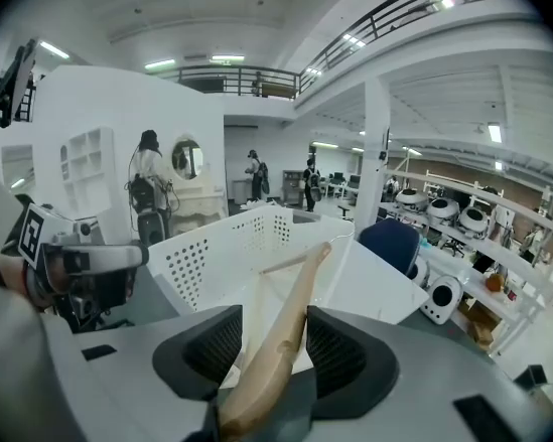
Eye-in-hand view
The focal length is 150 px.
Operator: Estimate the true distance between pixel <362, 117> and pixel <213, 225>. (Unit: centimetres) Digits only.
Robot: 465.7
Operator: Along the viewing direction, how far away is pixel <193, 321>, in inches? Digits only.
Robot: 2.7
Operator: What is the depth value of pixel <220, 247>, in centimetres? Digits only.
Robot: 32.0
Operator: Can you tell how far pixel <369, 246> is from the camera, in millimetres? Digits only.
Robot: 919
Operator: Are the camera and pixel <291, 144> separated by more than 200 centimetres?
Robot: Yes.
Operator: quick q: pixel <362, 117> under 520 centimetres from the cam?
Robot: Yes.
